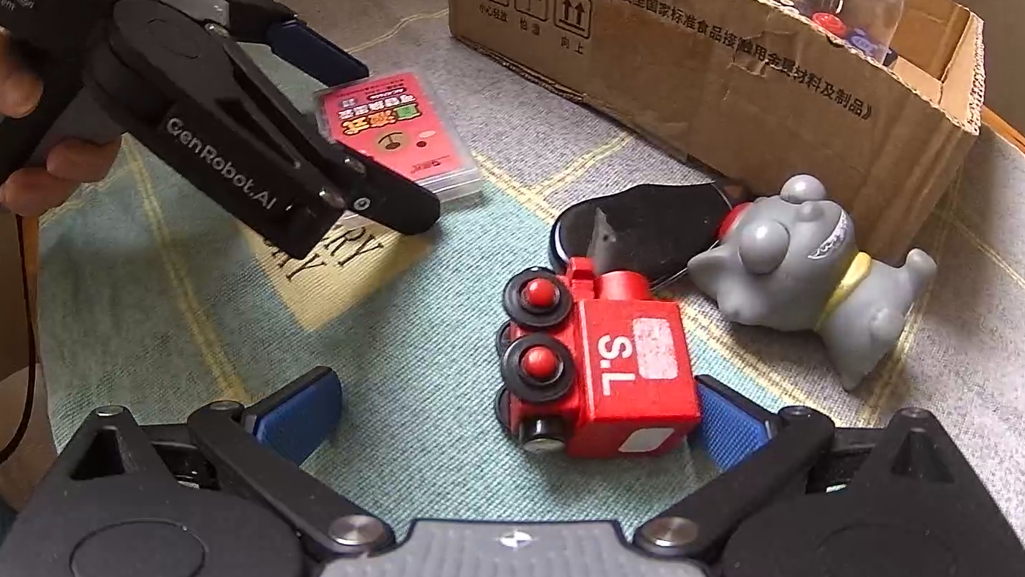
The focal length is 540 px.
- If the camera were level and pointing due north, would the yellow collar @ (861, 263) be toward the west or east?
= east
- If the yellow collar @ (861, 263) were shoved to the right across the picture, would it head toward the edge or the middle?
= the edge
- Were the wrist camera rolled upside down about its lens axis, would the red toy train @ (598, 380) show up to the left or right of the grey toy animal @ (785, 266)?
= right
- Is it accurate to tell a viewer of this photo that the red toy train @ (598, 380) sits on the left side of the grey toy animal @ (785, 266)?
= yes
